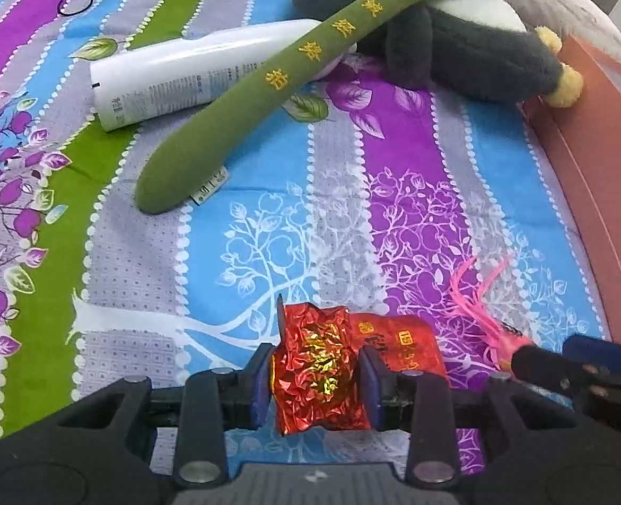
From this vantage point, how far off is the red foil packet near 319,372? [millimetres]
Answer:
136 millimetres
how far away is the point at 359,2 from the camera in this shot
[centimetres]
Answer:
27.7 centimetres
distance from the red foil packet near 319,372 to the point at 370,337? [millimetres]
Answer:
34 millimetres
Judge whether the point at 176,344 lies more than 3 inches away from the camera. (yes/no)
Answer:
yes
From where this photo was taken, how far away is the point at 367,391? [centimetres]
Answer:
11.9 centimetres
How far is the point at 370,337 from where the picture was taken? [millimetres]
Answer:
162 millimetres
